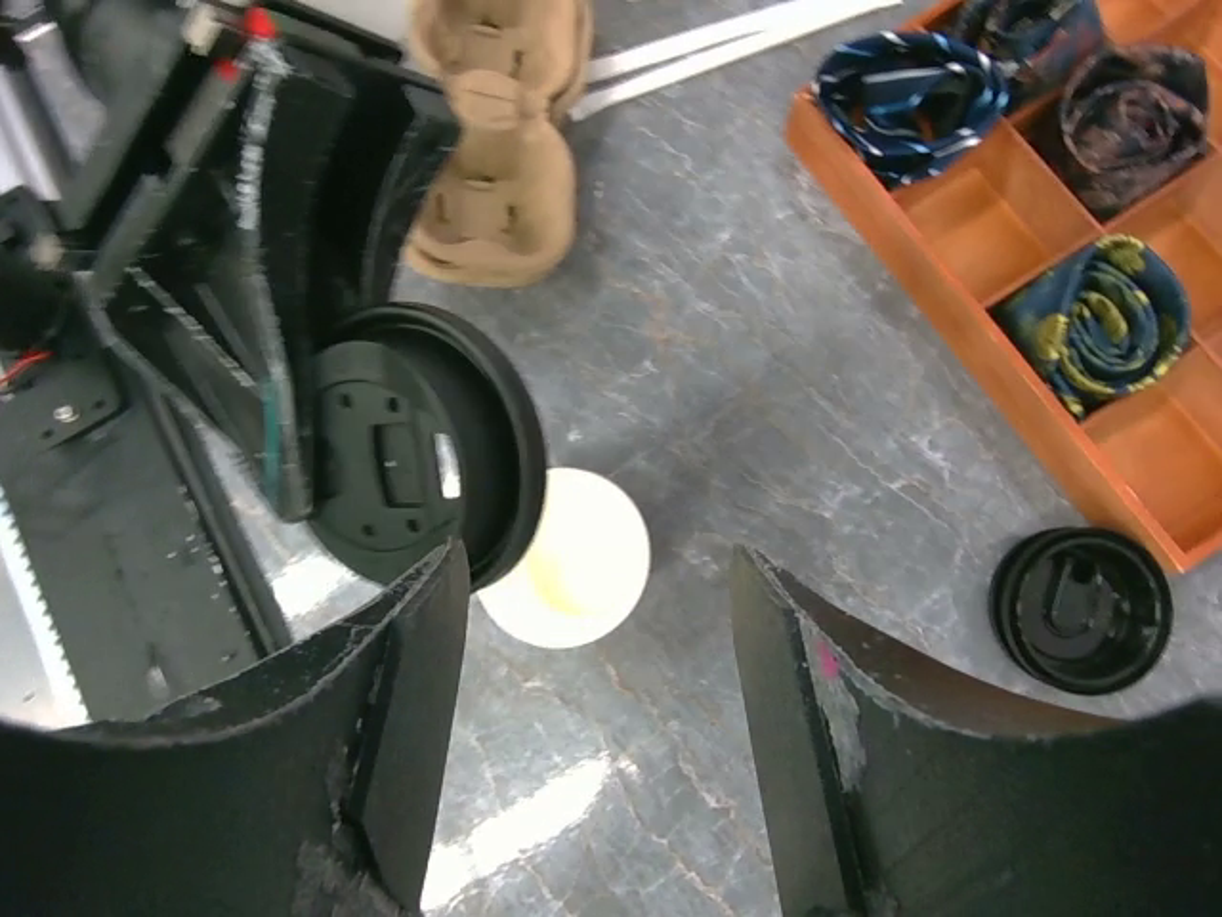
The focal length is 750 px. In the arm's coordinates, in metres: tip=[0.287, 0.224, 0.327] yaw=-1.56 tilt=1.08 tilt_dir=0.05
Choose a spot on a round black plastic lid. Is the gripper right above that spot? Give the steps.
Round black plastic lid: at (1079, 597)
Spot straight below the gripper: (636, 600)
Error right in the picture ~ 0.245 m
Error up in the picture ~ 0.001 m
Picture right, in the arm's axes = (cos(yaw), sin(yaw)) = (cos(-1.56), sin(-1.56)) = (0.011, -1.000)
Picture up, in the arm's axes = (-sin(yaw), cos(yaw)) = (1.000, 0.011)
Move = error right * picture right + error up * picture up = 0.245 * (0.011, -1.000) + 0.001 * (1.000, 0.011) = (0.004, -0.245) m
Target = tip + move = (0.287, 0.224) + (0.004, -0.245) = (0.291, -0.021) m
Length of the move = sqrt(0.004**2 + (-0.245)**2) = 0.245 m
Lined up (within 0.02 m)? 0.245 >= 0.02, so no
